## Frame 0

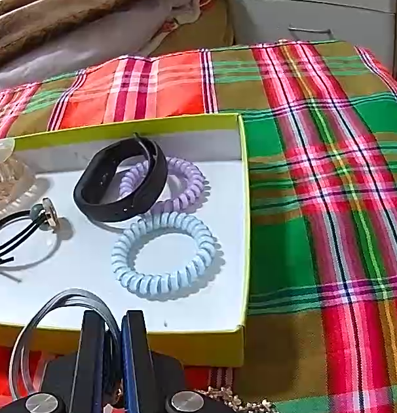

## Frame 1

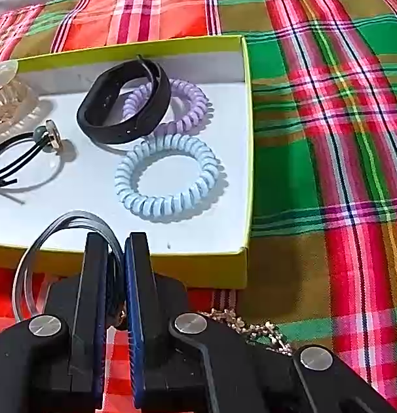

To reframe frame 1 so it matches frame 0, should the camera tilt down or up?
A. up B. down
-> A
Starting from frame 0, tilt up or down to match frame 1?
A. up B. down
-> B
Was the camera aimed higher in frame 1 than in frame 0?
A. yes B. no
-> B
